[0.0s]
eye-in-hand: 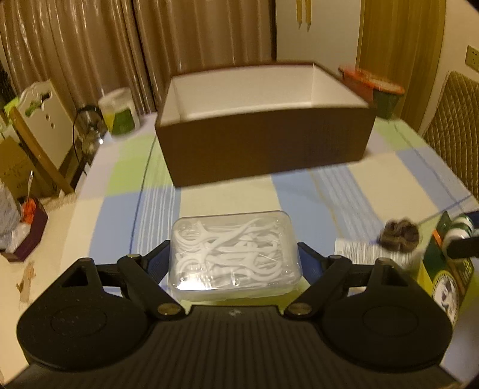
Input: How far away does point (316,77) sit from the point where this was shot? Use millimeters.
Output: Close to 459mm.
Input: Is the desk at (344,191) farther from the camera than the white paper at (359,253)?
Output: yep
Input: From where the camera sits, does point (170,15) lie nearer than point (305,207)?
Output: nope
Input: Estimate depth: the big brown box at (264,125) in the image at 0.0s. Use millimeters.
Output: The camera is 289mm from the big brown box at (264,125) in the image at 0.0s.
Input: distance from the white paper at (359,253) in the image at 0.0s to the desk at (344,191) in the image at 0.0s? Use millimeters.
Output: My estimate is 114mm.
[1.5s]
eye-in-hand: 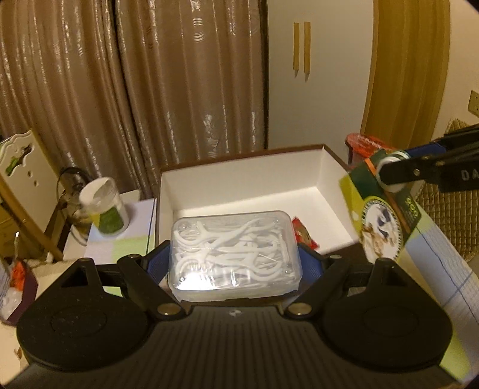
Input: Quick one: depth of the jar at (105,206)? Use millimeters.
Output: The jar at (105,206) sits about 372mm away.
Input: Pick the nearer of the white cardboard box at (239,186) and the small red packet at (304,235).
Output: The small red packet.
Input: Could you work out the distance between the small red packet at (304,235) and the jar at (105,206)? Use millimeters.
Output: About 375mm, straight-line.
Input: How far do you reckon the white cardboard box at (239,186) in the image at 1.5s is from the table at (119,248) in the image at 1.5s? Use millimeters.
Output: It's about 277mm.
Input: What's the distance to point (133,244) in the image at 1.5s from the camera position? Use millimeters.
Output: Looks like 401mm.
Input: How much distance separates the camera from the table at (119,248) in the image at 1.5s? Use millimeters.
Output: Roughly 391mm.
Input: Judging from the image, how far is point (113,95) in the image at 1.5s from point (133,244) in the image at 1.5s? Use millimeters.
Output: Around 1013mm, point to point.
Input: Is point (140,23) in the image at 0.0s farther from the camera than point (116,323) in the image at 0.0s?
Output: yep
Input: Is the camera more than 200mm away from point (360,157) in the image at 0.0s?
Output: yep
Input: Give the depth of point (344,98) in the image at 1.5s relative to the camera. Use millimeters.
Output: Its depth is about 621mm.
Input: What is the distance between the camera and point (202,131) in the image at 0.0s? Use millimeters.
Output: 281mm from the camera.
